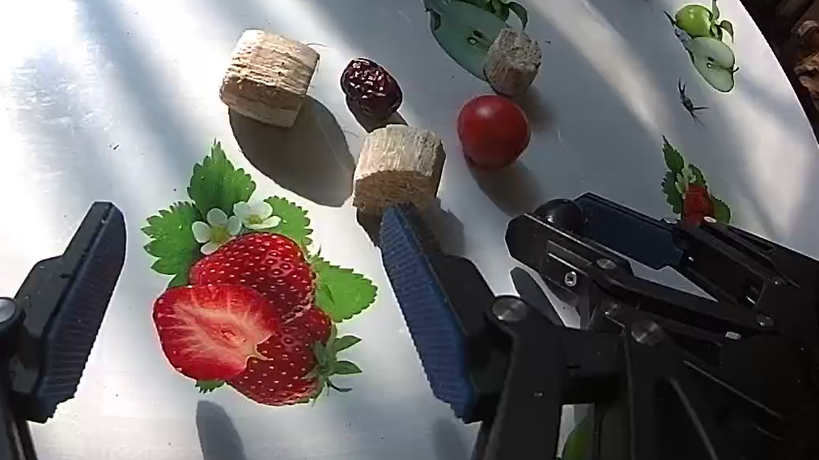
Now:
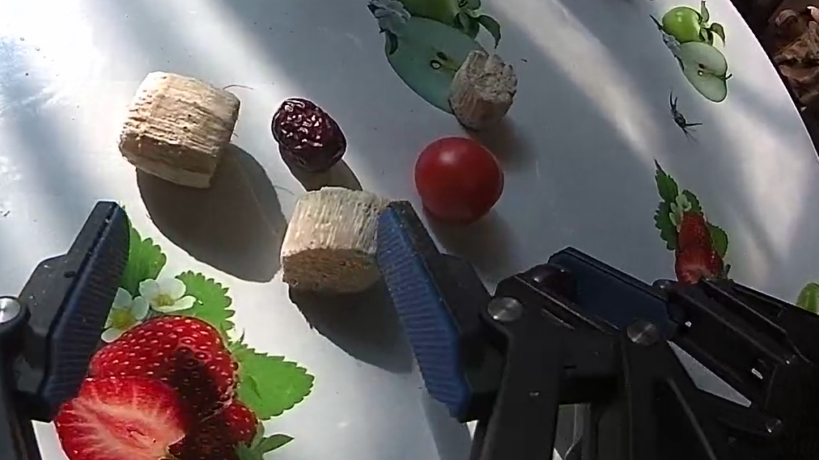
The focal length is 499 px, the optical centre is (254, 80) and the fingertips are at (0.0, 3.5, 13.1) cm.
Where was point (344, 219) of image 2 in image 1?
[406, 148]
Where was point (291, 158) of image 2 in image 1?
[357, 107]
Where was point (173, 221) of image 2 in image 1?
[261, 155]
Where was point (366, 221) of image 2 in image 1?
[423, 150]
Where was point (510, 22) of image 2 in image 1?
[536, 10]
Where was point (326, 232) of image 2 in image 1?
[392, 158]
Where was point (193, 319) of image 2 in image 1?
[278, 235]
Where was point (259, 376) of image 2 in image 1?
[333, 285]
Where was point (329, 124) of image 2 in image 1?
[389, 79]
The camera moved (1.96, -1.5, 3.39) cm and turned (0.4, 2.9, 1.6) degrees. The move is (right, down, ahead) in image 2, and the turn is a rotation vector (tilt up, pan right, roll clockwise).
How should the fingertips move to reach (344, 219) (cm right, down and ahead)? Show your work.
Same point in image 1: (406, 148)
Lens distortion: small
With the camera's turn undone = (406, 148) rotated by (-0.4, -2.9, -1.6) degrees = (381, 147)
Parallax in y = 147 - 219 = -72 px
Pixels from centre = 147 - 80 = 67 px
Depth = (focal length · move down - pixels from centre · move ahead) / parallax = (499 · (-1.5) - 67 · 3.39) / (-72) = (-748.5 - 227.13) / (-72) = -975.63 / (-72) = 13.6 cm
Right of the camera ≈ 2.5 cm
Down from the camera ≈ 3.9 cm
From the fingertips = (right, down, depth) - fingertips = (2.5, 3.9, 13.6) - (0.0, 3.5, 13.1) = (2.5, 0.4, 0.5) cm
Between the fingers? maybe
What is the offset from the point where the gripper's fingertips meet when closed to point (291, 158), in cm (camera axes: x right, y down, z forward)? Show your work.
Same point in image 1: (357, 107)
Lens distortion: small
With the camera's turn undone = (357, 107) rotated by (-0.4, -2.9, -1.6) degrees = (332, 108)
Parallax in y = 108 - 158 = -50 px
Pixels from centre = 108 - 80 = 28 px
Depth = (focal length · move down - pixels from centre · move ahead) / parallax = (499 · (-1.5) - 28 · 3.39) / (-50) = (-748.5 - 94.92) / (-50) = -843.42 / (-50) = 16.9 cm
Right of the camera = (x - centre x) · depth / focal length = (291 - 254) · 16.9 / 499 = 1.3 cm
Down from the camera = (y - centre y) · depth / focal length = (158 - 80) · 16.9 / 499 = 2.6 cm
From the fingertips = (right, down, depth) - fingertips = (1.3, 2.6, 16.9) - (0.0, 3.5, 13.1) = (1.3, -0.9, 3.8) cm
Between the fingers? no
